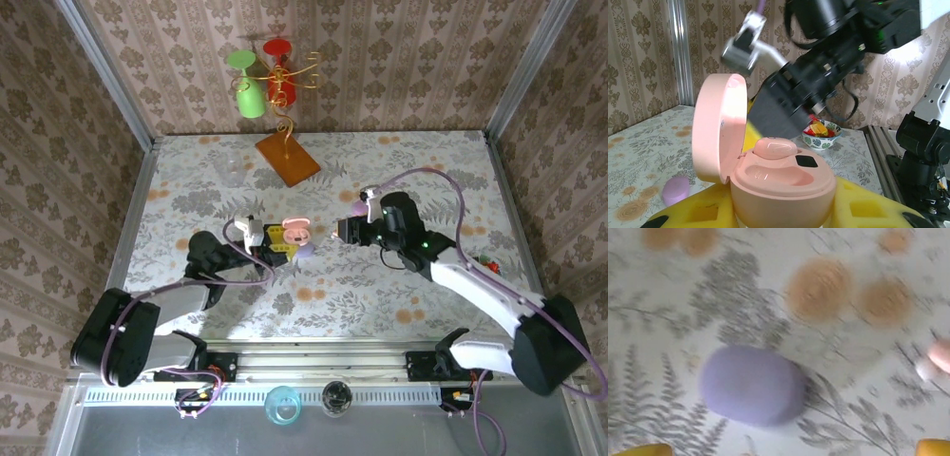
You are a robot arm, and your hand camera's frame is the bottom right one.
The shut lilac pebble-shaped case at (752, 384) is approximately 40 millimeters in width.
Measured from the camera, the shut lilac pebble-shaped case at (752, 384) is 258 millimeters away.
